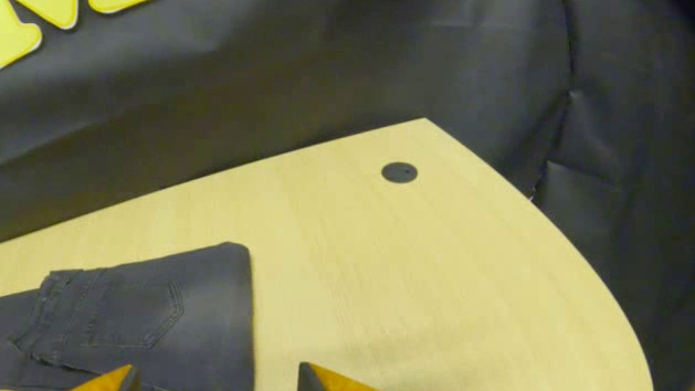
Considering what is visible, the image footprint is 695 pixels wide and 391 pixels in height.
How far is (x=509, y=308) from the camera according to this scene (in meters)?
0.298

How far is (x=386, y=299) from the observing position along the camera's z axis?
1.078ft

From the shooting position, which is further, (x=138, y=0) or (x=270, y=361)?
(x=138, y=0)

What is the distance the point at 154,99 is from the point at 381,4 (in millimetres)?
406

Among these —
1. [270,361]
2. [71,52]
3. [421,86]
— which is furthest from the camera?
[421,86]

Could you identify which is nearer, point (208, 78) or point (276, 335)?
point (276, 335)

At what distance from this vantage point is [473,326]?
0.290m

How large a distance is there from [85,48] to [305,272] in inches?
18.50

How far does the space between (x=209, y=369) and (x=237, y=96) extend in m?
0.437

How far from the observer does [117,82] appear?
1.379 ft

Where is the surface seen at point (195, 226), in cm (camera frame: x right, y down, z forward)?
(-20.4, 4.8, 44.4)

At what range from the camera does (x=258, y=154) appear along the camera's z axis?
58.4 cm

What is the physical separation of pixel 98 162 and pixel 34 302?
0.285 m

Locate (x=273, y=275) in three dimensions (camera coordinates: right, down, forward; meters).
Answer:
(-0.077, 0.098, 0.367)

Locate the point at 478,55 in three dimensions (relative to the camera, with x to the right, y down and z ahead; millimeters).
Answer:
(279, -297, 606)

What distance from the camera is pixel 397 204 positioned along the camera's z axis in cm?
43.6

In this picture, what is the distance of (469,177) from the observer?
47.2 centimetres

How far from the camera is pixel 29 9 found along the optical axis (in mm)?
296

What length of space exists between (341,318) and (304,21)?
1.512ft

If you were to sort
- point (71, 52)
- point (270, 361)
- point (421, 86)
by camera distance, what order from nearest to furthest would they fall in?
point (270, 361) → point (71, 52) → point (421, 86)

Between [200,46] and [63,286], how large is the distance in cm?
43.9

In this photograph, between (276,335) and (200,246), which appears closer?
(276,335)

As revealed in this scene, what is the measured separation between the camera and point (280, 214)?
1.456 feet
